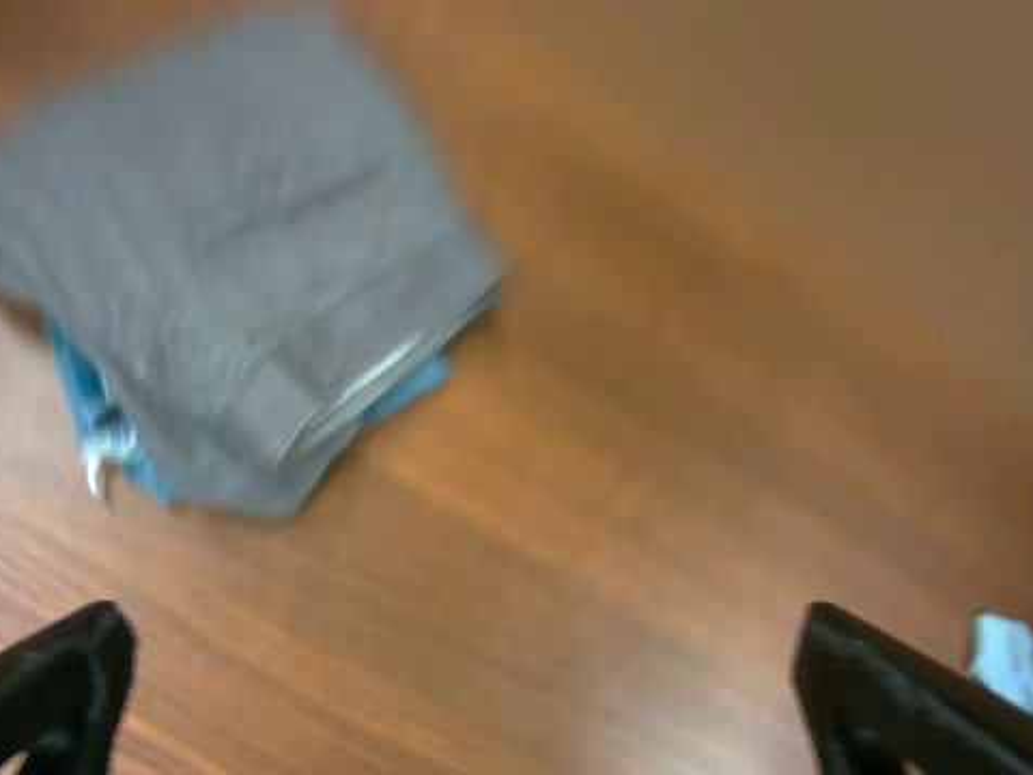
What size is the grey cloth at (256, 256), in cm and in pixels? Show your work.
True span: about 22.8 cm
Edges: (93, 84), (383, 390)
Span in pixels = sqrt((383 - 93)^2 + (390 - 84)^2) = 422 px
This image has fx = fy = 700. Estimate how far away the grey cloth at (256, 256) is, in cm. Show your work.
Depth = focal length * true span / span in pixels = 700 * 22.8 / 422 = 37.8 cm
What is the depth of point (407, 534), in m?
0.471
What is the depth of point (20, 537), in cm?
39.4
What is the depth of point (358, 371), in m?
0.402
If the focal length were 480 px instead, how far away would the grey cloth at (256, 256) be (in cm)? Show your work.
Depth = focal length * true span / span in pixels = 480 * 22.8 / 422 = 25.9 cm
